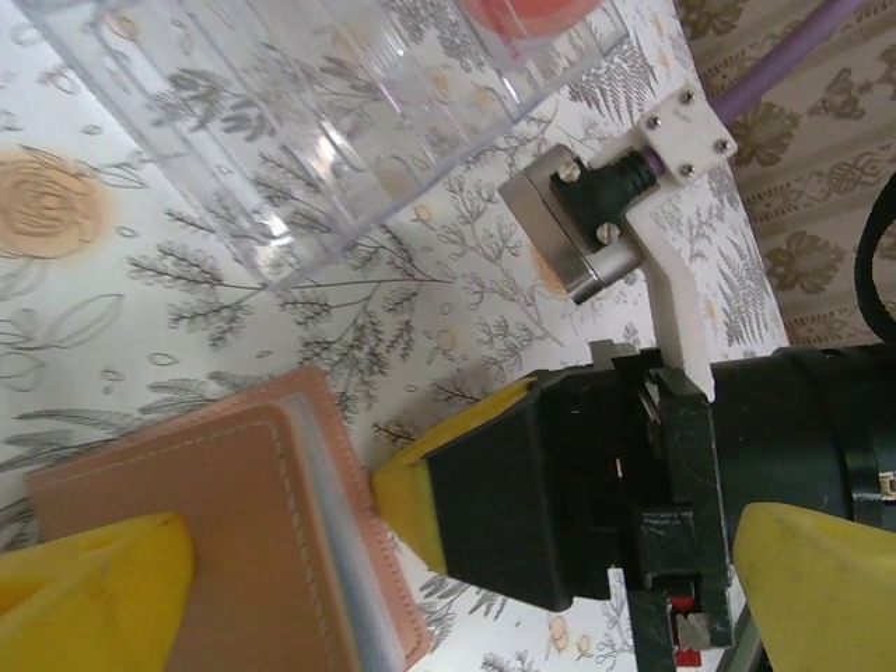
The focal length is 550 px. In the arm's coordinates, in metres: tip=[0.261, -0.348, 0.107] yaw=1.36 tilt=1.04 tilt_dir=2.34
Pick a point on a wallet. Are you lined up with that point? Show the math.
Wallet: pixel (300, 588)
Where the gripper would land if it went straight down: (248, 536)
Offset right in the picture ≈ -0.014 m, ignoring height (the point only appears right of the landing spot because of the viewpoint)
Offset up in the picture ≈ -0.009 m
Picture right, in the arm's axes = (cos(yaw), sin(yaw)) = (cos(1.36), sin(1.36)) = (0.209, 0.978)
Picture up, in the arm's axes = (-sin(yaw), cos(yaw)) = (-0.978, 0.209)
Move = offset right × picture right + offset up × picture up = -0.014 × (0.209, 0.978) + (-0.009) × (-0.978, 0.209) = (0.006, -0.016) m
Target = tip + move = (0.261, -0.348) + (0.006, -0.016) = (0.267, -0.364) m
Length of the move = √(0.006² + (-0.016)²) = 0.017 m
Lined up (within 0.02 m)? 0.017 < 0.02, so yes
